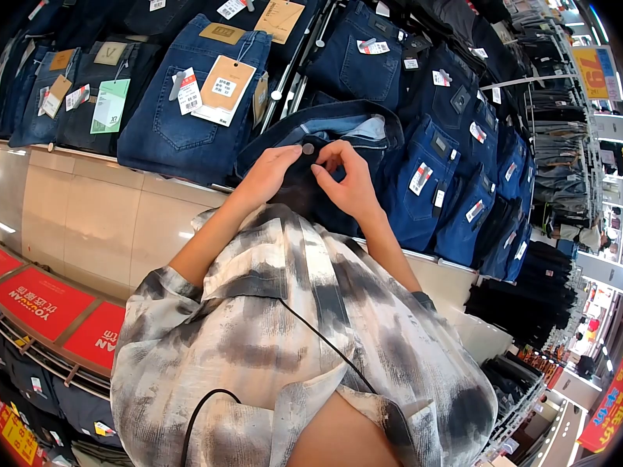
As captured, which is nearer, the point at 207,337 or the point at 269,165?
the point at 207,337

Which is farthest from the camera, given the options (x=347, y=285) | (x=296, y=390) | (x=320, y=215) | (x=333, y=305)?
(x=320, y=215)

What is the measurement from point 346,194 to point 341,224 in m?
0.223

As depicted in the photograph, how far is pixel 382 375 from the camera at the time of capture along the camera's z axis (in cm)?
17.7

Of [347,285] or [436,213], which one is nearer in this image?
[347,285]

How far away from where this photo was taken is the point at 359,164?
32.8 cm

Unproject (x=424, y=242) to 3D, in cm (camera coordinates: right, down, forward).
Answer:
(36.0, 2.7, 70.4)

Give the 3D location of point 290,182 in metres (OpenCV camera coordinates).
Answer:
(-0.034, -0.081, 0.370)

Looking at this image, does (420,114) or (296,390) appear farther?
(420,114)

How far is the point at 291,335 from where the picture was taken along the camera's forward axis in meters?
0.197

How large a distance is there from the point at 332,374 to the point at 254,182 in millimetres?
254

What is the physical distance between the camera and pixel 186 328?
0.714ft

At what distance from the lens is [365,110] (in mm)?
536

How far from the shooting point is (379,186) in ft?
2.066

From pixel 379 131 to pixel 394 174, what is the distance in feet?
0.549

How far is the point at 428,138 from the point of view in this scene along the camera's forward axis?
0.581 metres

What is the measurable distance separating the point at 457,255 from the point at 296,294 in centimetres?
78.5

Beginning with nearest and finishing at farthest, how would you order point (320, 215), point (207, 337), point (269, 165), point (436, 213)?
1. point (207, 337)
2. point (269, 165)
3. point (320, 215)
4. point (436, 213)

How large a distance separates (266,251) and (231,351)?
146 mm

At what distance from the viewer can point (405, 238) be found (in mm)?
670

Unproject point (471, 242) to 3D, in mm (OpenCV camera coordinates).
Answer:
(656, 34, 817)

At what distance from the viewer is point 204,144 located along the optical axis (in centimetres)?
40.0

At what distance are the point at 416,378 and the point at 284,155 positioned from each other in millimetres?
314
